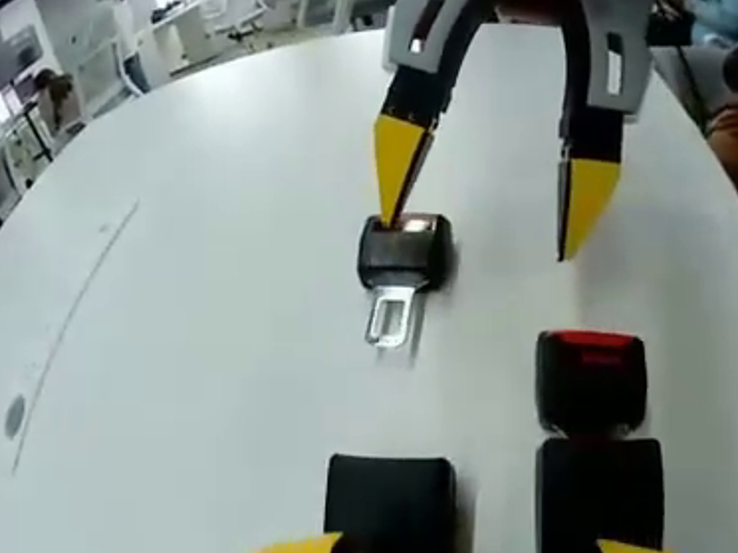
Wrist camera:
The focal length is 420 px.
* **camera depth of the spot at pixel <165, 163>:** 45.4 centimeters.
* **farther object (the spot at pixel <592, 270> | the spot at pixel <691, 429>):** The spot at pixel <592, 270>.
* **camera-nearest of the spot at pixel <489, 125> and the spot at pixel <705, 504>:** The spot at pixel <705, 504>.
* **depth reading for the spot at pixel <401, 72>:** 16.1 centimeters.
* **the spot at pixel <383, 187> range from camera:** 18.2 centimeters.
